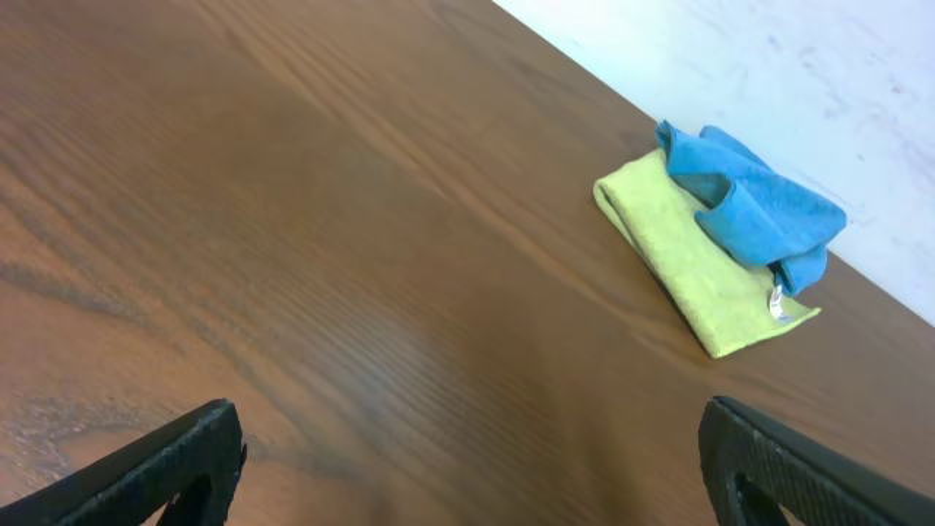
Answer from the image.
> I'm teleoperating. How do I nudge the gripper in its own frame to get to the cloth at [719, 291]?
Right: 20.5 cm, down: 10.9 cm, forward: 26.5 cm
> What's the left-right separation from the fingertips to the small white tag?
Right: 27.8 cm
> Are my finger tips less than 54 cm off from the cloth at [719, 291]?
Yes
